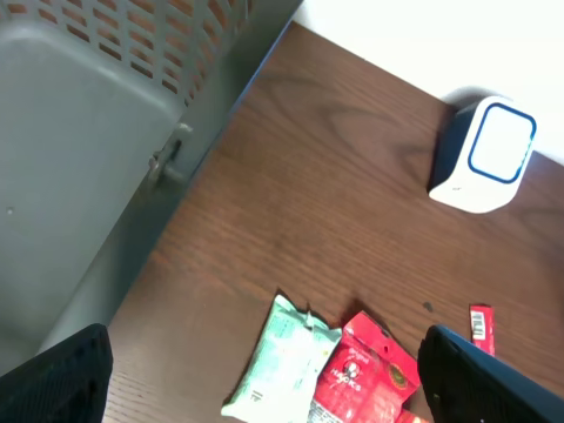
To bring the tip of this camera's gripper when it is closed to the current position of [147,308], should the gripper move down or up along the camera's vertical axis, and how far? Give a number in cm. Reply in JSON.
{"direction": "down", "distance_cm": 6.7}

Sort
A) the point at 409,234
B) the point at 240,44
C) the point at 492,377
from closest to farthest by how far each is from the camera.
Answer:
the point at 492,377, the point at 240,44, the point at 409,234

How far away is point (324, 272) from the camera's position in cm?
45.0

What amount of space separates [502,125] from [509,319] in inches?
9.85

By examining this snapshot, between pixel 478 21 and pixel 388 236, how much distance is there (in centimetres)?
25.6

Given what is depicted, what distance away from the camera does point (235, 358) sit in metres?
0.404

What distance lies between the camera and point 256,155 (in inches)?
17.80

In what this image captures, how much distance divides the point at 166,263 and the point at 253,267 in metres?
0.095

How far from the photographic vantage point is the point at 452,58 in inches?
18.64

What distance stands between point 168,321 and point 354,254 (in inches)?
8.90

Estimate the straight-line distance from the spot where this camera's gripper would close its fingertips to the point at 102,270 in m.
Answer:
0.074

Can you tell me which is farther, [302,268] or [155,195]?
[302,268]

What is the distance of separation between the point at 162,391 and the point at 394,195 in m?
0.352

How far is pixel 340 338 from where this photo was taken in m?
0.418

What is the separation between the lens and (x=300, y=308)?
434 mm

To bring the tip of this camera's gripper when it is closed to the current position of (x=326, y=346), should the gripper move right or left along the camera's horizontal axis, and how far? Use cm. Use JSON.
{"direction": "right", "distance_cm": 5.2}

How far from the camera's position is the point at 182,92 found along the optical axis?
0.388m

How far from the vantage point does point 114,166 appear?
38.2 cm

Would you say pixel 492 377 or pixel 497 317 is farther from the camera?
pixel 497 317

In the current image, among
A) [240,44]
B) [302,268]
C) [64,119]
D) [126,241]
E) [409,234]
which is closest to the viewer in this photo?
[126,241]

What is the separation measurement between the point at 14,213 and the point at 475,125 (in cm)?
50.0

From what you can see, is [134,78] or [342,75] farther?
[342,75]

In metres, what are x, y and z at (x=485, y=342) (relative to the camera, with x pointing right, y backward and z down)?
(0.255, -0.489, 0.164)

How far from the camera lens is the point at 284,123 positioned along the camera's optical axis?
470 millimetres

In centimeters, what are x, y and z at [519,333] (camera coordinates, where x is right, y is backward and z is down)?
(31.0, -51.1, 15.9)

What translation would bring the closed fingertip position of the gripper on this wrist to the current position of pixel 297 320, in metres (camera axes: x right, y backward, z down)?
(0.022, -0.315, 0.083)

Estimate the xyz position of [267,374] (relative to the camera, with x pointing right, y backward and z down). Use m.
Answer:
(-0.015, -0.386, 0.165)
